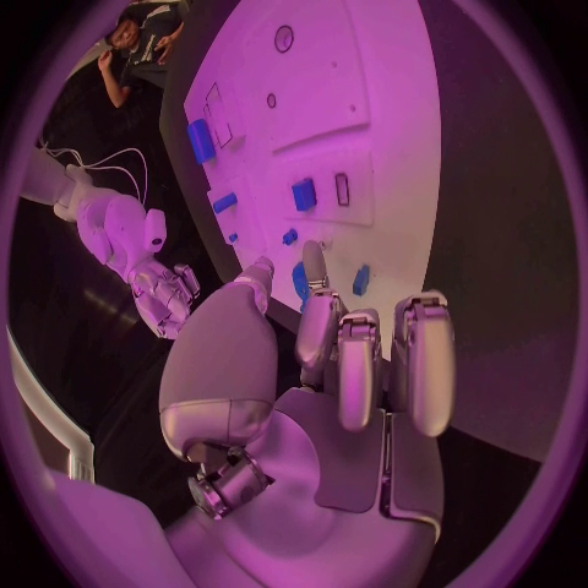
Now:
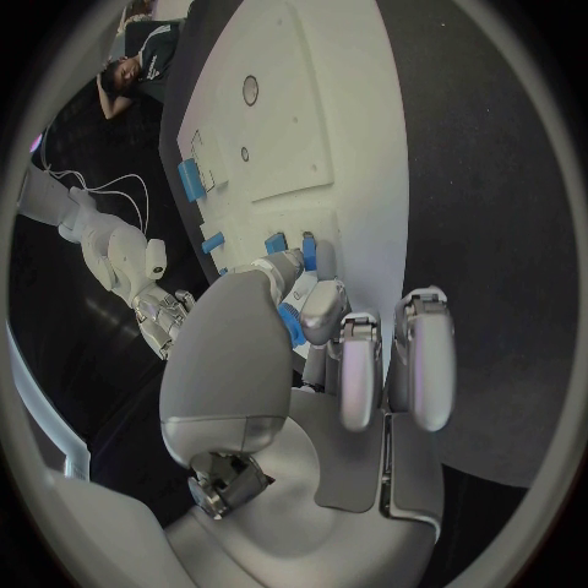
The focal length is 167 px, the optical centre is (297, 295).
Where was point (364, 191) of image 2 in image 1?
[400, 133]
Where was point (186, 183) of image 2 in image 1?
[197, 142]
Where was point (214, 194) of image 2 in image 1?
[228, 153]
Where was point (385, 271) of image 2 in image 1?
[418, 211]
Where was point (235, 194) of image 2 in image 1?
[254, 146]
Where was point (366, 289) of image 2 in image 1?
[399, 232]
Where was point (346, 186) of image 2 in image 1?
[382, 128]
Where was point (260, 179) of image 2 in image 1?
[288, 124]
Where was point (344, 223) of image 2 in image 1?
[380, 164]
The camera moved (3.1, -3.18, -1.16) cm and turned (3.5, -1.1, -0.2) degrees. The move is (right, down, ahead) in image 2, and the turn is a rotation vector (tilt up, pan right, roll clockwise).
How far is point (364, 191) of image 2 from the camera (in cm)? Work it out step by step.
Same point in image 1: (400, 133)
Lens distortion: too large to triangulate
Depth ~ 10.1 cm
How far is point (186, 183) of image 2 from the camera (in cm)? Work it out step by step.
Same point in image 1: (197, 142)
Lens distortion: too large to triangulate
Depth ~ 22.0 cm
